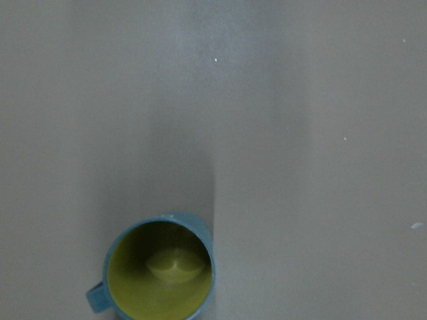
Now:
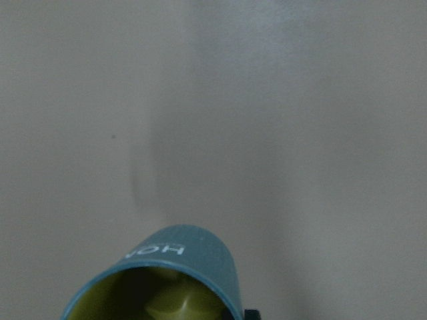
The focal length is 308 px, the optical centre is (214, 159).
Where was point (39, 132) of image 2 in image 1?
out of view
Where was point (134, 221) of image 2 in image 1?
out of view
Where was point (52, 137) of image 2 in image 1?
out of view
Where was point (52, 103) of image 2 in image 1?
out of view
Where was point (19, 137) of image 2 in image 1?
out of view
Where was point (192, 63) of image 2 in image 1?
out of view
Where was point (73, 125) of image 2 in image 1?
out of view
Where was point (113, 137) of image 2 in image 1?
out of view
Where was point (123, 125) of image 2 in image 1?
out of view
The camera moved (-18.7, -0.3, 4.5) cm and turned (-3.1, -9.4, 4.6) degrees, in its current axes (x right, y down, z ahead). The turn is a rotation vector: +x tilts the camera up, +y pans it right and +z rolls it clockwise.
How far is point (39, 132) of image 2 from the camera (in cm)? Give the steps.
In image 1: out of view, so can't triangulate
Depth by eye ≈ 36.0 cm
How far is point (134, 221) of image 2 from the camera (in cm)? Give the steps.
In image 1: out of view, so can't triangulate
Depth by eye ≈ 33.9 cm
